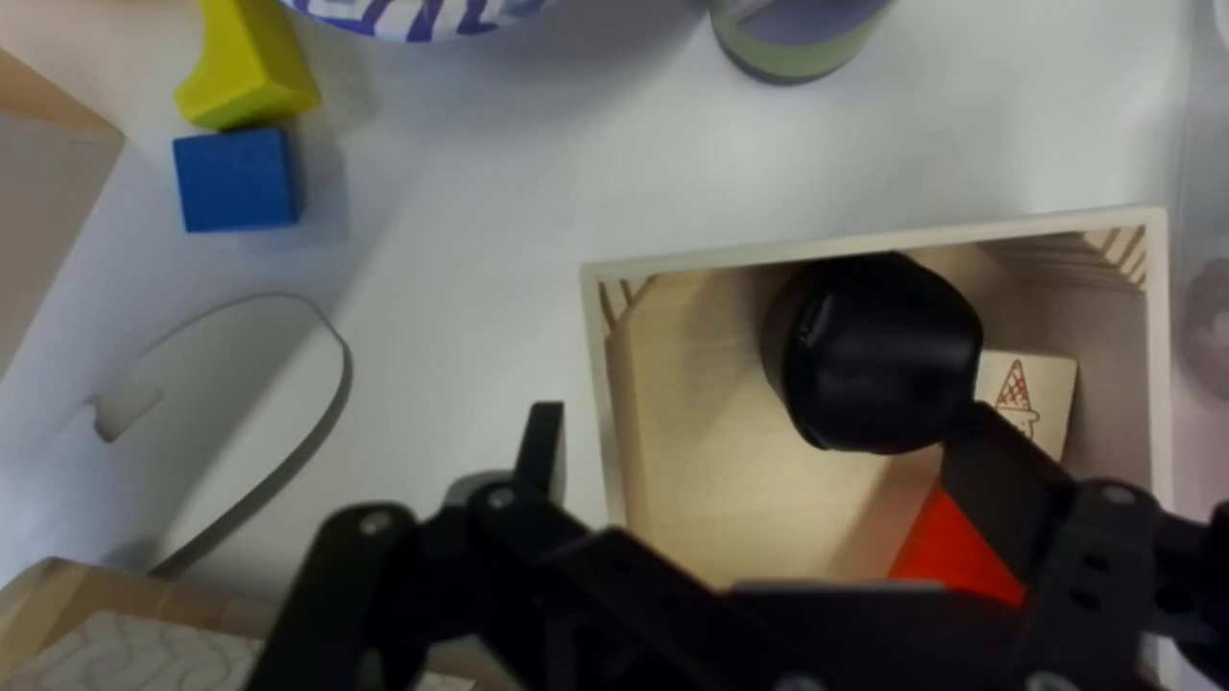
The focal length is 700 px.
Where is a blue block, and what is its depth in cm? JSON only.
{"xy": [237, 180], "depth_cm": 21.7}
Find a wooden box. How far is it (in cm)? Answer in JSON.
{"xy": [706, 423], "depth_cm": 23.1}
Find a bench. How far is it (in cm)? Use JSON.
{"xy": [451, 289], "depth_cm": 23.5}
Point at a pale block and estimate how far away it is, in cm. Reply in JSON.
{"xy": [1027, 398], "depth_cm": 19.1}
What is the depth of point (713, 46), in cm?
21.9
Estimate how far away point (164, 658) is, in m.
0.180
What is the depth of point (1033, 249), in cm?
18.6
